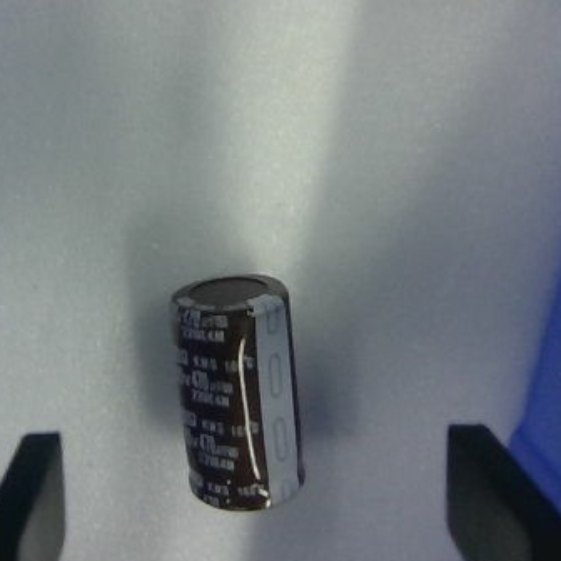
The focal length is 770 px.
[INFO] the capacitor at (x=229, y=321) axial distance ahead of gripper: 39 millimeters
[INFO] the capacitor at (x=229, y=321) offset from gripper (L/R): Left: 3 millimeters
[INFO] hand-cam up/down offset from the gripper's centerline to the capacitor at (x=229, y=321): Up: 17 millimeters
